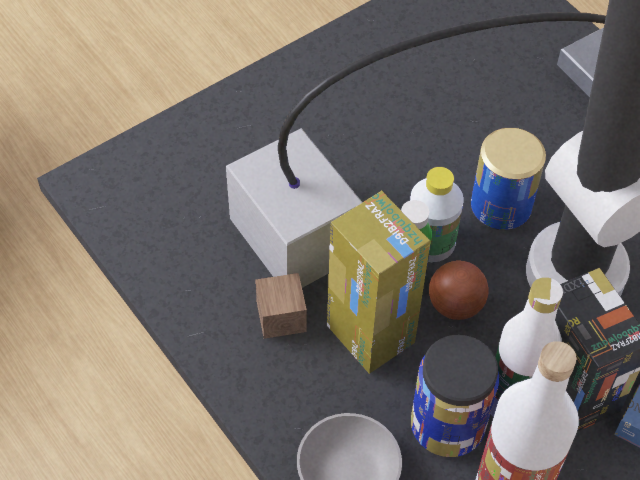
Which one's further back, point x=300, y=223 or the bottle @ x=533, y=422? point x=300, y=223
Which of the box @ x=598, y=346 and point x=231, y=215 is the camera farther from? point x=231, y=215
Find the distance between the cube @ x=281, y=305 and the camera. 1.4 m
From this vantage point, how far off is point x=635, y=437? 1.3 m
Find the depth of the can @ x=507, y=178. 1.4 m
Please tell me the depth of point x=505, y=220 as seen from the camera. 1.5 m
